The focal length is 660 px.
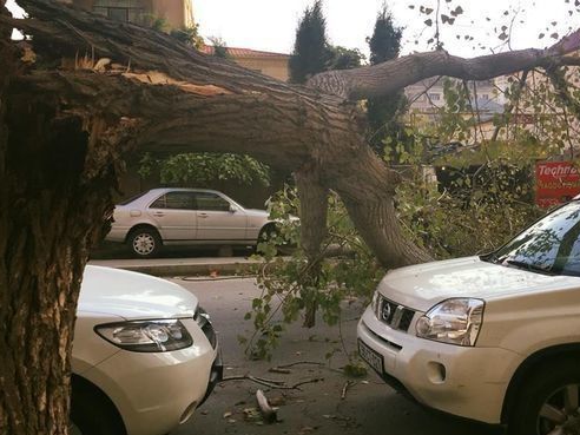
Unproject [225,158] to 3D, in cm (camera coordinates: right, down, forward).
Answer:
(-161, -148, 1650)

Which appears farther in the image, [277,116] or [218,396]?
[218,396]

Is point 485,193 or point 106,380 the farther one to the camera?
point 485,193

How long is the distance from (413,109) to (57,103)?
198 inches

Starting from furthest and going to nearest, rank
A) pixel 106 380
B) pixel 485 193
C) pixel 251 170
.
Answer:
1. pixel 251 170
2. pixel 485 193
3. pixel 106 380

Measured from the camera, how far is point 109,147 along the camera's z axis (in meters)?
2.30

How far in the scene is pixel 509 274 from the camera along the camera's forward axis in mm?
4128

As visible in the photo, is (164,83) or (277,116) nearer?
(164,83)

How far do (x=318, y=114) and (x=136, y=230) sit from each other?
9917 millimetres

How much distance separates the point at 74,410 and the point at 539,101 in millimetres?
4881

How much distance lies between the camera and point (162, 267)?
39.0ft

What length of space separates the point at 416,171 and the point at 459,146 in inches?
26.7

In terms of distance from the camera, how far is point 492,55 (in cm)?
604

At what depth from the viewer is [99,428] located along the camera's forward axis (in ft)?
10.8

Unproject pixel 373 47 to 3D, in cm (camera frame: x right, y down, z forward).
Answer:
(265, -540, 2083)

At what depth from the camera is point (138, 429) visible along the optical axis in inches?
132

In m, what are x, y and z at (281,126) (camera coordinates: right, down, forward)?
(-0.05, -0.54, 3.92)

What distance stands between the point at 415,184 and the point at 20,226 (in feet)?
17.5

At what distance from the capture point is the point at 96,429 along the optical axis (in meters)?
3.30

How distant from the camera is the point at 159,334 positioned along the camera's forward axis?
11.7ft

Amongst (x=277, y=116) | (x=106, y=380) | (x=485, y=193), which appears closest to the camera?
(x=106, y=380)

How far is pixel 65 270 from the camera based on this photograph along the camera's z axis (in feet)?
7.94

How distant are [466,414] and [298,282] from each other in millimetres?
2818
